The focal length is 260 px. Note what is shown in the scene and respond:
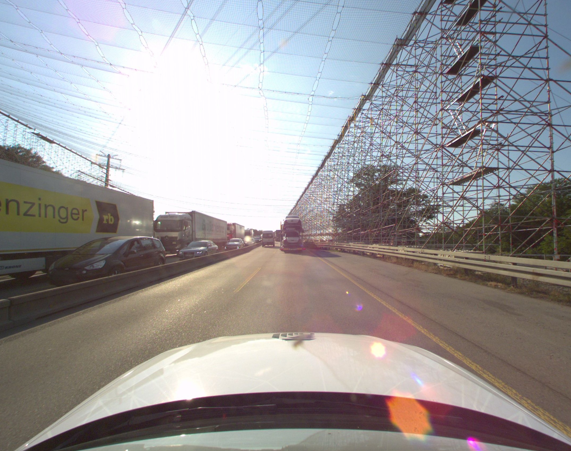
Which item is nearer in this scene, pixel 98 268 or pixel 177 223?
pixel 98 268

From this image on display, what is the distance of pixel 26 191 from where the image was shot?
8.79 metres

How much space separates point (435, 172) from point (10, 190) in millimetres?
22532

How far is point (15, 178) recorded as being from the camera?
27.6 ft

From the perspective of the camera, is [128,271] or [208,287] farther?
[128,271]

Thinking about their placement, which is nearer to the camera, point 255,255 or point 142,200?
point 142,200

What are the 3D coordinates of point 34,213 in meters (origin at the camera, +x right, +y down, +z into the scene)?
(-8.56, -0.40, 9.00)

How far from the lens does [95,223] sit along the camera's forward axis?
1169 cm

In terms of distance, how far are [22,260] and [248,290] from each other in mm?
9790

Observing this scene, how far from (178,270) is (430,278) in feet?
33.3

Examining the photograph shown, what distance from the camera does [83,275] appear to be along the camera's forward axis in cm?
798

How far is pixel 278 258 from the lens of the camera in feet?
61.4

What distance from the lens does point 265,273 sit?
11084 mm

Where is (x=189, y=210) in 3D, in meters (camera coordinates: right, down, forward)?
(-8.88, -1.30, 24.16)

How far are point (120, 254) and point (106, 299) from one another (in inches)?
103

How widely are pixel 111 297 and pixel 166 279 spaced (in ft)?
9.39

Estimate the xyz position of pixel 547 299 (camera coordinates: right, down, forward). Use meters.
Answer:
(6.02, 1.67, 5.78)

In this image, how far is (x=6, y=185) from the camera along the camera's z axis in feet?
26.8

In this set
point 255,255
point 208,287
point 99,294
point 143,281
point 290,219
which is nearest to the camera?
point 99,294

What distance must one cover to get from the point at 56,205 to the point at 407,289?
41.1 feet

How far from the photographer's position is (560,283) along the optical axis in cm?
565

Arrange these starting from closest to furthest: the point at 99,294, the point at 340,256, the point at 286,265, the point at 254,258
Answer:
the point at 99,294
the point at 286,265
the point at 254,258
the point at 340,256

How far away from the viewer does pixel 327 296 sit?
660 centimetres
